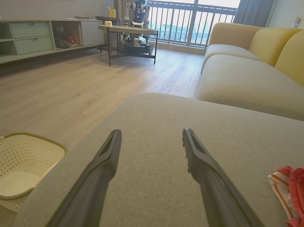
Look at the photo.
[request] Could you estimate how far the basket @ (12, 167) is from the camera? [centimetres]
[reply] Looks like 64.7 cm.
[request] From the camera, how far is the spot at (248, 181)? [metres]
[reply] The camera is 0.241 m from the spot at (248, 181).
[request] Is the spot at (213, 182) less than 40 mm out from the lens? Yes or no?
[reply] no
